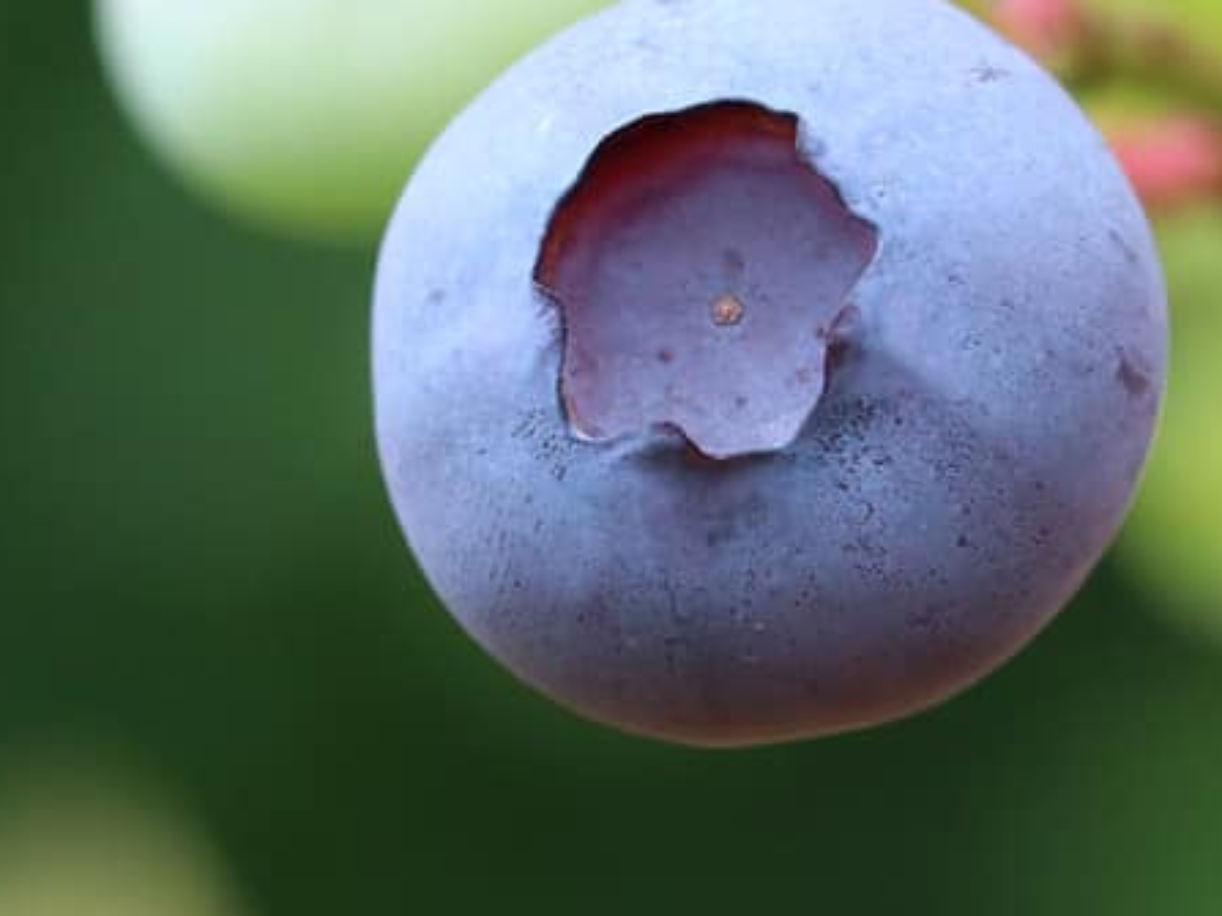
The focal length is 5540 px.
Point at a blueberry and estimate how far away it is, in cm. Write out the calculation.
Position in the image: (761, 356)
Edge pixels: (419, 561), (1103, 154)
Apparent span = √((1103 − 419)² + (561 − 154)²) = 796 px
Physical span ≈ 1.3 cm
Distance = focal length × physical span ÷ apparent span = 5540 × 1.3 ÷ 796 = 9.0 cm
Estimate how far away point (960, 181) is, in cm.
9.2
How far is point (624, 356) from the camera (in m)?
0.09
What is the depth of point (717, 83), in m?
0.09
